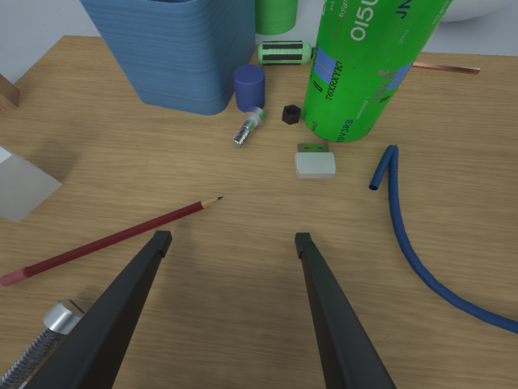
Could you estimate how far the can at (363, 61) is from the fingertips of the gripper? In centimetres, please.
13.0
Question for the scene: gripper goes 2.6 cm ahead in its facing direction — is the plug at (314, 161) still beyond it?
yep
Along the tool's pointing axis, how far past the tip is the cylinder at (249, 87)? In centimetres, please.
10.2
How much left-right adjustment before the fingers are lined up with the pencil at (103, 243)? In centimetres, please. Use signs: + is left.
8.9
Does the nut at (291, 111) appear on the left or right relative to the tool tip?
right
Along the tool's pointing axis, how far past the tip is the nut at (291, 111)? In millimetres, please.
111
